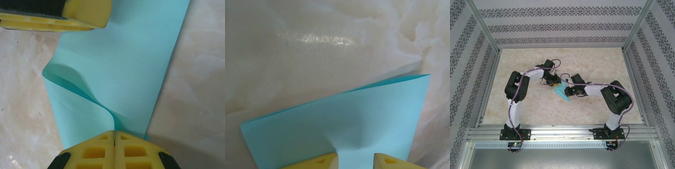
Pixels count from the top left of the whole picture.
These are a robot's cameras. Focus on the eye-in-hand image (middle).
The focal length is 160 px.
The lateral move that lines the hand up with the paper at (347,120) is 0.4 cm to the left.
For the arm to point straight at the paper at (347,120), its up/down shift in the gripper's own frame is 2.6 cm up.
